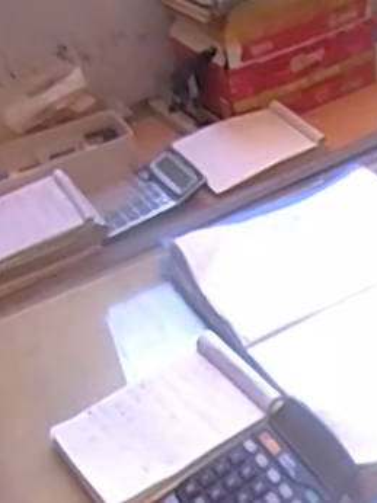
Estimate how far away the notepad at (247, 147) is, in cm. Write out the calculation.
Edge pixels: (171, 146), (323, 135)
True span ~ 23.0 cm
Span in the image = sqrt((323 - 171)**2 + (146 - 135)**2) = 152 px
Focal length ~ 840 px
Distance = focal length * true span / span in the image = 840 * 23.0 / 152 = 127.1 cm
